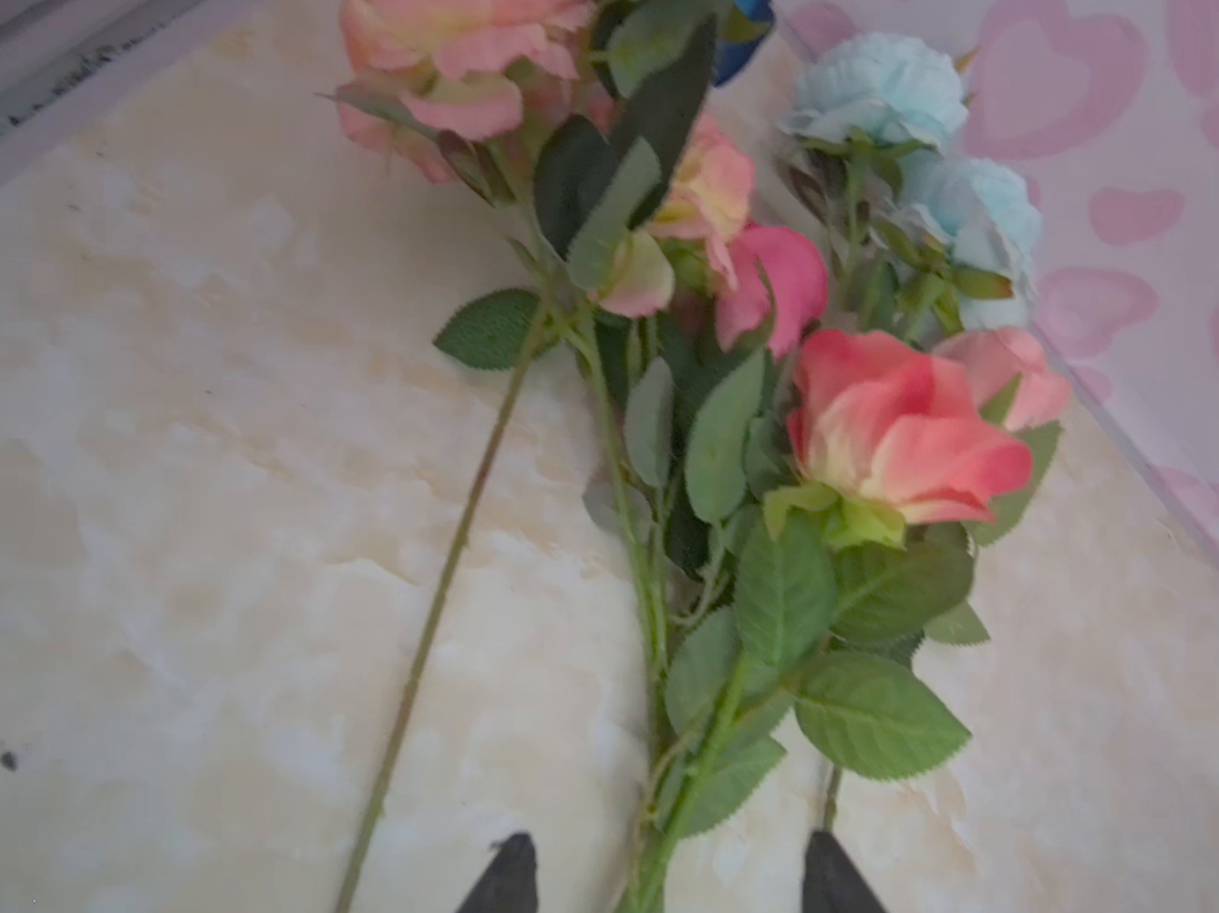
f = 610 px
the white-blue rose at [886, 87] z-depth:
23.7 cm
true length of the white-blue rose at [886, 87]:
6.6 cm
